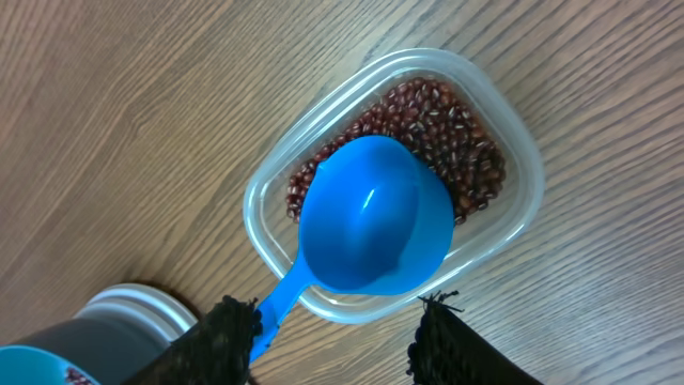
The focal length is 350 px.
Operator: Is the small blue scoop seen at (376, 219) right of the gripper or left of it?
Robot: For the small blue scoop seen at (376, 219), it's right.
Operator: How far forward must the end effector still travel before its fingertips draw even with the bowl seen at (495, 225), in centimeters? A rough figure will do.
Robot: It's 9 centimeters.
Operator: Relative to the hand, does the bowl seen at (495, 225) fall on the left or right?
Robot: Confirmed: right.
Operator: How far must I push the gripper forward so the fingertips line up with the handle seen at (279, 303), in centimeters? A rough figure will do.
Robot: 9 centimeters from the fingertips.
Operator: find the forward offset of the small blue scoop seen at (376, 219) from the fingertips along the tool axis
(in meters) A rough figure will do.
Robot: Around 0.12 meters forward.
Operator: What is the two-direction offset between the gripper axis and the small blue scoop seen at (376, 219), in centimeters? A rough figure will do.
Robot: The alignment correction needed for the small blue scoop seen at (376, 219) in the end effector's frame is 2 centimeters right and 4 centimeters down.
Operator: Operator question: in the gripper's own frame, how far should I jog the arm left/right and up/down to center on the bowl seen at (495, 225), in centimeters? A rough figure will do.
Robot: The sideways and vertical offset from the gripper's axis to the bowl seen at (495, 225) is 8 centimeters right and 2 centimeters down.
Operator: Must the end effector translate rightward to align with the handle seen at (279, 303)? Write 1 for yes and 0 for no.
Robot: 0
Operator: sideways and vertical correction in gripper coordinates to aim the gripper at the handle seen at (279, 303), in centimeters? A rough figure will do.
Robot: To center the handle seen at (279, 303) on the tool axis, the gripper moves 4 centimeters left and 8 centimeters down.
